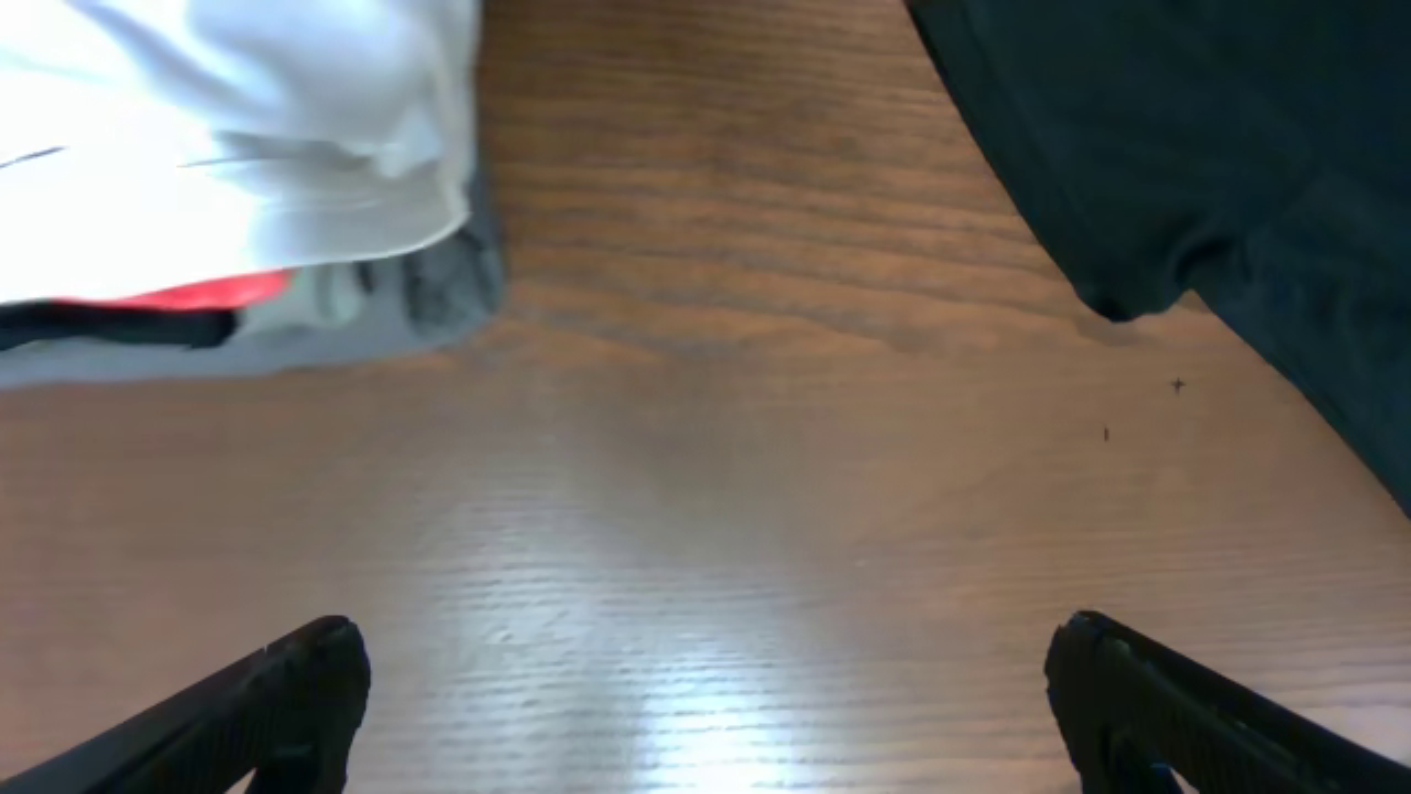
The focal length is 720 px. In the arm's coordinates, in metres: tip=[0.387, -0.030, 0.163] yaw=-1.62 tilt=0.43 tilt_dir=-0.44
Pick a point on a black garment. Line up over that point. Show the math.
Black garment: at (1187, 122)
Where the gripper would land: (627, 461)
Offset right in the image ≈ 0.228 m
Offset up in the image ≈ 0.136 m
Image right, in the arm's axes = (cos(yaw), sin(yaw)) = (cos(-1.62), sin(-1.62)) = (-0.049, -0.999)
Image up, in the arm's axes = (-sin(yaw), cos(yaw)) = (0.999, -0.049)
Move = offset right * image right + offset up * image up = 0.228 * (-0.049, -0.999) + 0.136 * (0.999, -0.049) = (0.125, -0.234) m
Goal = tip + move = (0.387, -0.030) + (0.125, -0.234) = (0.512, -0.264) m
Length of the move = sqrt(0.125^2 + (-0.234)^2) = 0.265 m
Lined up before moving (within 0.02 m)? 0.265 >= 0.02, so no
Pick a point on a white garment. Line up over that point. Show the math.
White garment: at (256, 124)
Where the gripper would land: (627, 461)
Offset right in the image ≈ -0.079 m
Offset up in the image ≈ 0.084 m
Image right, in the arm's axes = (cos(yaw), sin(yaw)) = (cos(-1.62), sin(-1.62)) = (-0.049, -0.999)
Image up, in the arm's axes = (-sin(yaw), cos(yaw)) = (0.999, -0.049)
Move = offset right * image right + offset up * image up = -0.079 * (-0.049, -0.999) + 0.084 * (0.999, -0.049) = (0.088, 0.075) m
Goal = tip + move = (0.387, -0.030) + (0.088, 0.075) = (0.475, 0.045) m
Length of the move = sqrt(0.088^2 + 0.075^2) = 0.116 m
Lined up before moving (within 0.02 m)? 0.116 >= 0.02, so no
